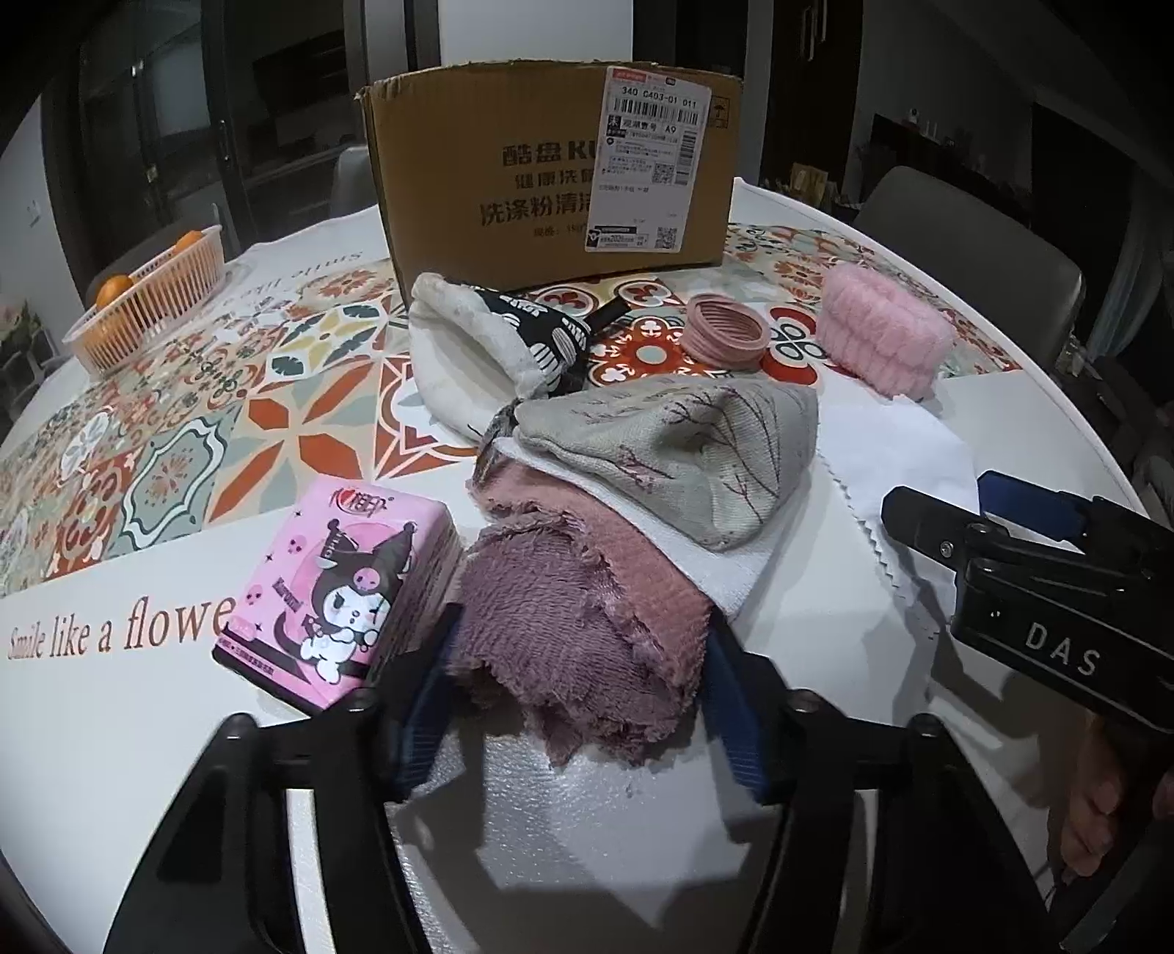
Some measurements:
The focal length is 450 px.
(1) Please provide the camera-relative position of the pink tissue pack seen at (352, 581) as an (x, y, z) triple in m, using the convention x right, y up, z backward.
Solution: (-0.059, -0.021, -0.105)
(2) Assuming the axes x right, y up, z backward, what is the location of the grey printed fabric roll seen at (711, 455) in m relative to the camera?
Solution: (0.033, 0.011, -0.111)
